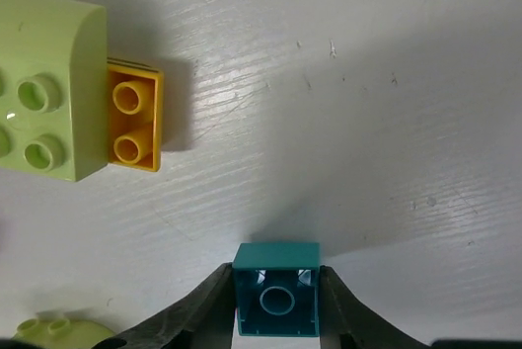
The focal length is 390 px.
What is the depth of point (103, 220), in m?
0.161
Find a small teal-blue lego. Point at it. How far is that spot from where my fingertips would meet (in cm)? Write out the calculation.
Where the fingertips would meet: at (276, 274), depth ≈ 14.9 cm
Small teal-blue lego: at (275, 274), depth ≈ 14.0 cm
Forward = object depth - fingertip depth = 14.0 - 14.9 = -0.9 cm
Right of the fingertips ≈ 0.0 cm
Down from the fingertips ≈ -0.1 cm
Distance = √(forward² + right² + down²) = √((-0.9)² + 0.0² + (-0.1)²) = 0.9 cm
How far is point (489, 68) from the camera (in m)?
0.124
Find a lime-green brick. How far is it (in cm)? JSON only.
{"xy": [37, 46], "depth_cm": 9.7}
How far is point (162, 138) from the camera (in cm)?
14.3
